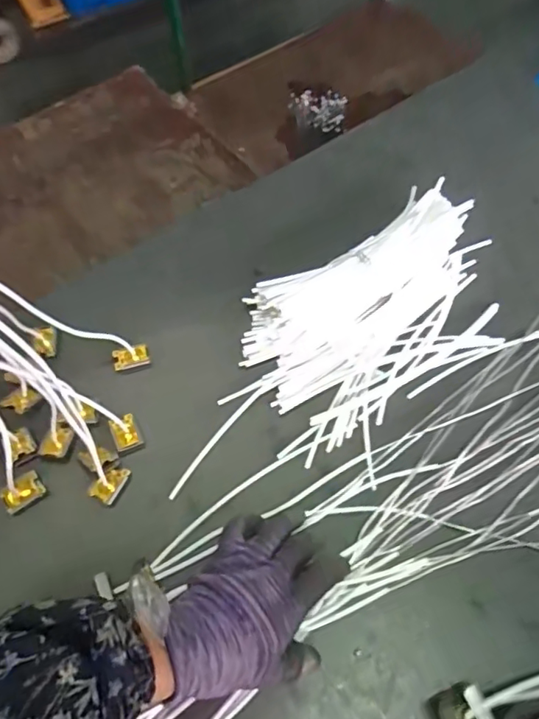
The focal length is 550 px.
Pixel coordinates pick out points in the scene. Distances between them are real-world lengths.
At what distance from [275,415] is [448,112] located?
0.47 meters

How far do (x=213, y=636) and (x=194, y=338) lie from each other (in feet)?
0.98

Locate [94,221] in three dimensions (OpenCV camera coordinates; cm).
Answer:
(-49.3, -38.9, 155.1)

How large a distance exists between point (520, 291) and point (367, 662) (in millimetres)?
403

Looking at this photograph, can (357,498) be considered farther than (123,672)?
Yes

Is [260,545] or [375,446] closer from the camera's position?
[260,545]

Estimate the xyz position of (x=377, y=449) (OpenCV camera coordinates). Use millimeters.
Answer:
(100, 84, 512)

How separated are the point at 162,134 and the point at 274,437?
1.40 metres

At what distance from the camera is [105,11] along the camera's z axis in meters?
2.10

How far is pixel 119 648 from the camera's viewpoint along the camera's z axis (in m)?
0.33

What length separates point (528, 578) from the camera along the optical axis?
0.45 meters

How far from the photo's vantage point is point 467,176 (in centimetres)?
65.9

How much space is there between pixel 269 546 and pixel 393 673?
0.14 meters

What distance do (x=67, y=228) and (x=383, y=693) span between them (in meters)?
1.45

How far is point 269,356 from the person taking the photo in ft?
1.85

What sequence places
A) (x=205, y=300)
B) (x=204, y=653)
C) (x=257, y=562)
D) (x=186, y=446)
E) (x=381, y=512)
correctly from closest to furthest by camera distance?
(x=204, y=653), (x=257, y=562), (x=381, y=512), (x=186, y=446), (x=205, y=300)

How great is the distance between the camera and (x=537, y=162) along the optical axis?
2.194ft

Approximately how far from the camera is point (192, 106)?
65.53 inches

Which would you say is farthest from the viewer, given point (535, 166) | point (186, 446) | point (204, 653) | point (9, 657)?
point (535, 166)

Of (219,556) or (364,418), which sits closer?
(219,556)

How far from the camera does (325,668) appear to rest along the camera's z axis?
429 mm

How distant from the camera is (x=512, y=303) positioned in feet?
1.93

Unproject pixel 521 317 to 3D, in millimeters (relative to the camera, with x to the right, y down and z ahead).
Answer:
(265, -45, 579)
